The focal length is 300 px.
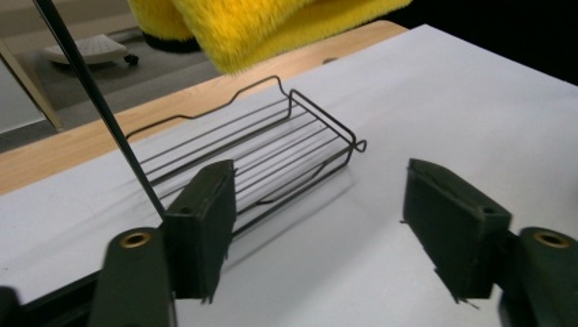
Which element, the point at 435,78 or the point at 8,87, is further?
the point at 8,87

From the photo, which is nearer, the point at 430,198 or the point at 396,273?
the point at 430,198

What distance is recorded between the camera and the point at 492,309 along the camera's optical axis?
0.240m

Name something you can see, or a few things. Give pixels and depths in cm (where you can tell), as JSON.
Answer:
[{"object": "rack", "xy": [273, 149], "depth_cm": 35.7}, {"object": "towel", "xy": [259, 26]}]

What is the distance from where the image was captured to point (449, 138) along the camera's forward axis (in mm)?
384

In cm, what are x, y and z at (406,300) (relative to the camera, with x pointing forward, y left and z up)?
(24.3, -9.7, -11.3)

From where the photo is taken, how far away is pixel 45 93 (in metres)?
1.384

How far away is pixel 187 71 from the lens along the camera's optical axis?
5.207 feet

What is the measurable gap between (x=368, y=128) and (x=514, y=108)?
0.783ft

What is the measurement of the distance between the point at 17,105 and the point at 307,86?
1.224 m

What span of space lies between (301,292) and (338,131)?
21.3 cm

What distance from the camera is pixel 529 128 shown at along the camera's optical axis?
405 mm

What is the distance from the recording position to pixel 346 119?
0.401 m

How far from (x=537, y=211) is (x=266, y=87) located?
1.247ft

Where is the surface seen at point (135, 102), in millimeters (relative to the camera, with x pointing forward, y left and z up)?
(1388, 725, 287)

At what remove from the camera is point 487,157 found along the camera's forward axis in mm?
363

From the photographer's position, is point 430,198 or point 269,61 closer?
point 430,198

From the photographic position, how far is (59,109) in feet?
4.356
